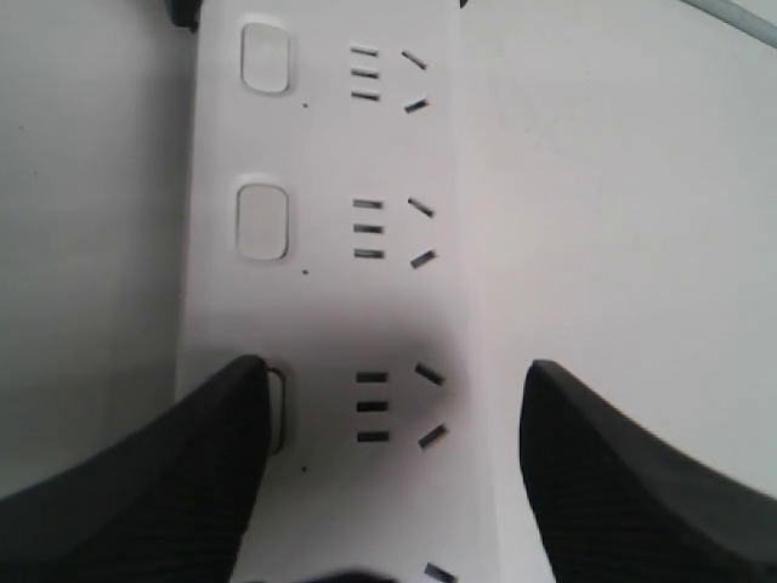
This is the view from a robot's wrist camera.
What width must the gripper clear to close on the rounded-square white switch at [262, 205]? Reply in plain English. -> The width of the rounded-square white switch at [262, 205] is 0.011 m.
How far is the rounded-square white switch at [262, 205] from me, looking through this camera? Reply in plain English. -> In camera coordinates, the rounded-square white switch at [262, 205] has a depth of 0.127 m.
